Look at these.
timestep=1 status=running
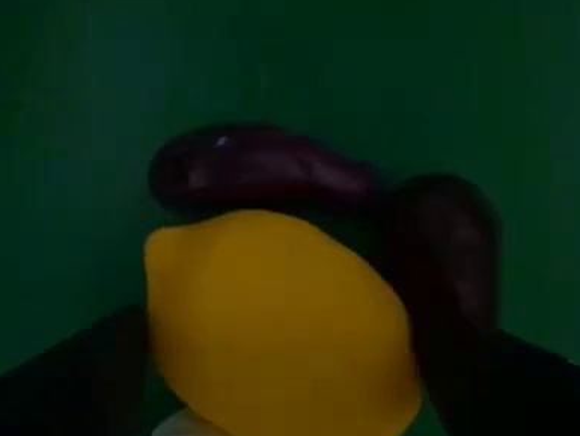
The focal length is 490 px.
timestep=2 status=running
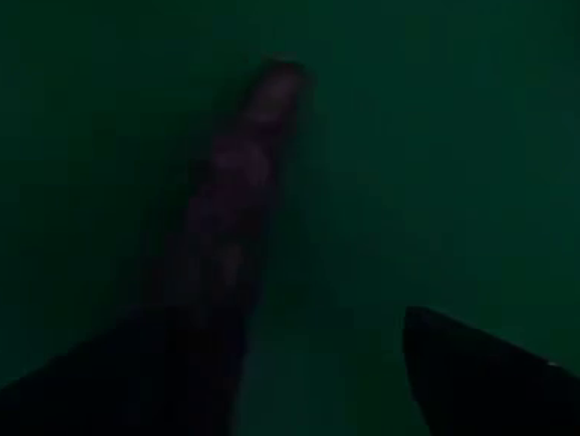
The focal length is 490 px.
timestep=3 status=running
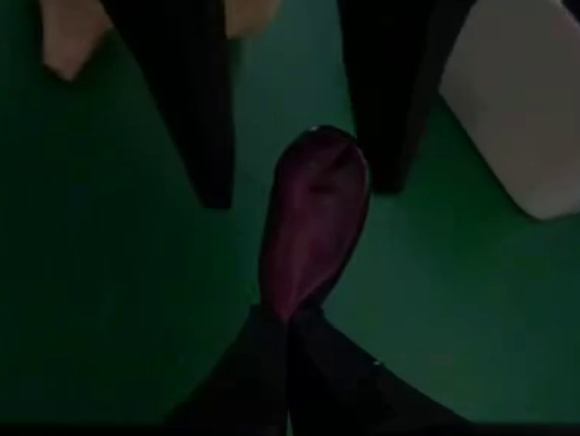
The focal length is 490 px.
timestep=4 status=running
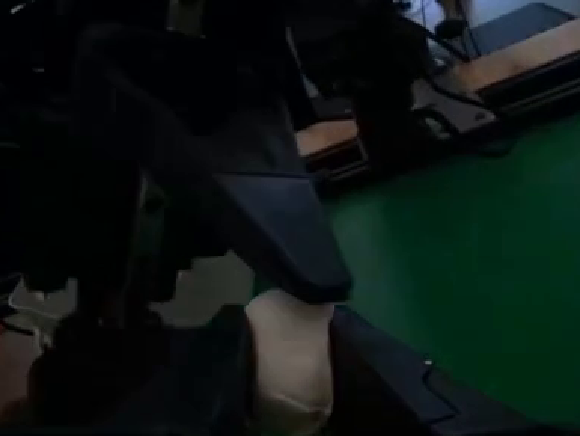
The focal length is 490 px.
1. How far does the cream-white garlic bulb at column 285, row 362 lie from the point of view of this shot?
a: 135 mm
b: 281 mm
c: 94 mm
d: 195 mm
c
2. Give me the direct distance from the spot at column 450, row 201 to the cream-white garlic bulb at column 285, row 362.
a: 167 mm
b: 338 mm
b
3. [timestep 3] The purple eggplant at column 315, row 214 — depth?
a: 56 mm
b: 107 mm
b
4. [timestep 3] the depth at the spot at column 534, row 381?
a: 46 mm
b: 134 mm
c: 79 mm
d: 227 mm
d
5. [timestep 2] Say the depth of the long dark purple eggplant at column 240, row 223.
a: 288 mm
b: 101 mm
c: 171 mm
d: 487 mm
b
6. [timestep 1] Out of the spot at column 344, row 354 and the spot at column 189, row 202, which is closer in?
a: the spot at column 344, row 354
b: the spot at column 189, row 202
a
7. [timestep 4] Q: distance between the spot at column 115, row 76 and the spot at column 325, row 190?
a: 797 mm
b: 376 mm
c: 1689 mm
b
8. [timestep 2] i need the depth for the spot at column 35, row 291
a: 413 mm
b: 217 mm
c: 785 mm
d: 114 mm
d
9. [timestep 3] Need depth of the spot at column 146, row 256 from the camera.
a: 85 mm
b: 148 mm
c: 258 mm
b
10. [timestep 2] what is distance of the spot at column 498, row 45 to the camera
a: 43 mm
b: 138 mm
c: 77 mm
b
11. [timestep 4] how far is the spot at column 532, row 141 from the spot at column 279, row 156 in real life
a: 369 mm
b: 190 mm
a
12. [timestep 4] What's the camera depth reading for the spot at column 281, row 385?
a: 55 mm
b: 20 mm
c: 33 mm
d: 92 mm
d
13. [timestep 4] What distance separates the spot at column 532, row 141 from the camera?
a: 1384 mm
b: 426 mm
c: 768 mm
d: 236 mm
b
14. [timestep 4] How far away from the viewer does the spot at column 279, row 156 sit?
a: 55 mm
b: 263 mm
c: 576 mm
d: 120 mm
d
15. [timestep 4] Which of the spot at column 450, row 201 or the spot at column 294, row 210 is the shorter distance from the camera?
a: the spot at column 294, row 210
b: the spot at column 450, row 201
a
